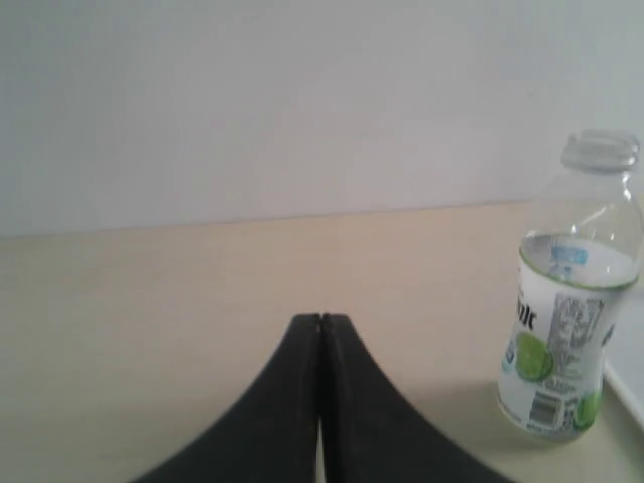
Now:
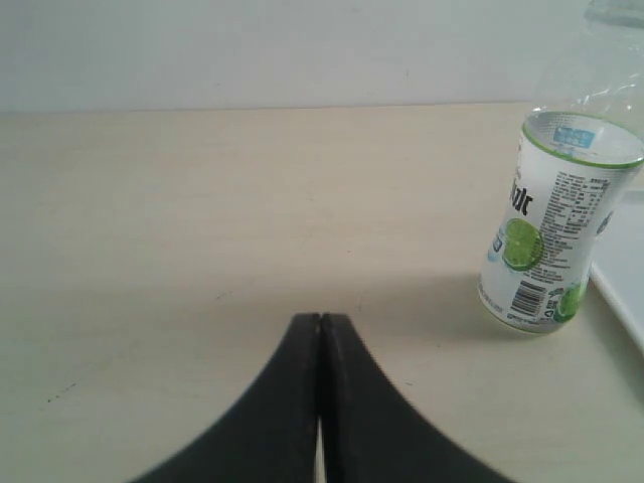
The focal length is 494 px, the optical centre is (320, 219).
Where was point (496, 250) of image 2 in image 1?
[509, 361]
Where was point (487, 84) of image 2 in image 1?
[490, 184]
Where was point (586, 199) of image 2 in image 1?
[585, 317]
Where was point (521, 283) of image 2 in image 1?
[536, 393]
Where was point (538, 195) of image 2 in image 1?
[541, 313]
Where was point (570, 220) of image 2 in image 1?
[574, 336]
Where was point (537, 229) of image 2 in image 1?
[545, 344]
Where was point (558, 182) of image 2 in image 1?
[558, 302]
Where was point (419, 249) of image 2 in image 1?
[436, 355]
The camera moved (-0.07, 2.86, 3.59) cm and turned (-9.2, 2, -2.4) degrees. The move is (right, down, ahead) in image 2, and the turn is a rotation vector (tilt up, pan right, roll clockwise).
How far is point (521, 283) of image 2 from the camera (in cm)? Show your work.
Match in image 1: (536, 393)
Lens distortion: small
With the camera's turn undone = (536, 393) rotated by (9.2, -2, 2.4) degrees = (502, 314)
Shift in y = 314 - 283 = 31 px
Pixels from centre = 314 - 219 = 95 px
Depth = (focal length * move down - pixels from centre * move ahead) / shift = (494 * 2.86 - 95 * 3.59) / 31 = (1412.84 - 341.05) / 31 = 1071.79 / 31 = 34.6 cm
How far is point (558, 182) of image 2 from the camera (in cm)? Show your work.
Match in image 1: (558, 302)
Lens distortion: small
With the camera's turn undone = (558, 302) rotated by (9.2, -2, 2.4) degrees = (532, 230)
Shift in y = 230 - 182 = 48 px
Pixels from centre = 230 - 219 = 11 px
Depth = (focal length * move down - pixels from centre * move ahead) / shift = (494 * 2.86 - 11 * 3.59) / 48 = (1412.84 - 39.49) / 48 = 1373.35 / 48 = 28.6 cm
